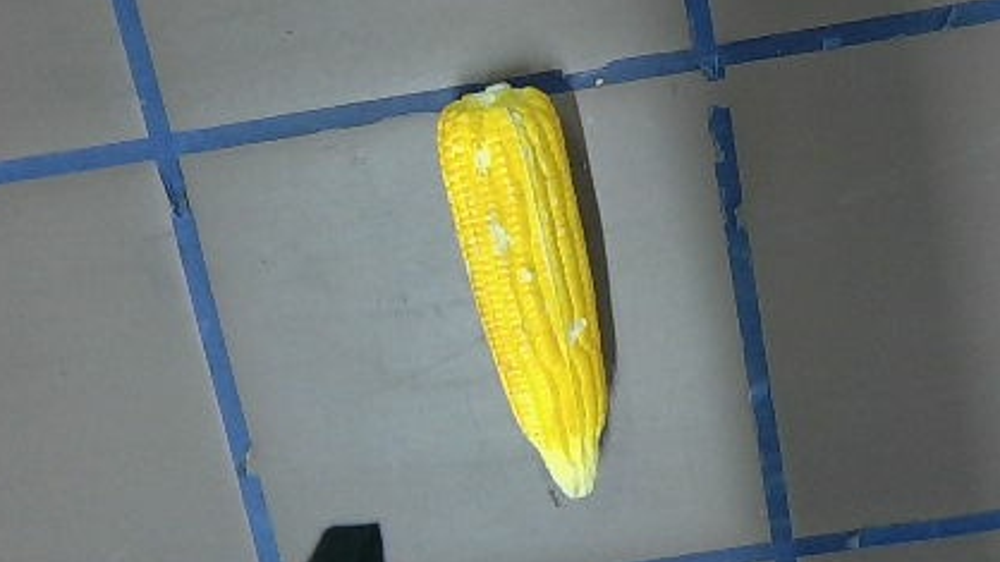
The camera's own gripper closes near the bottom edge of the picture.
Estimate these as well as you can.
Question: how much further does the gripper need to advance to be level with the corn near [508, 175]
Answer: Something like 28.0cm.

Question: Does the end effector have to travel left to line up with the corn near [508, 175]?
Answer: yes

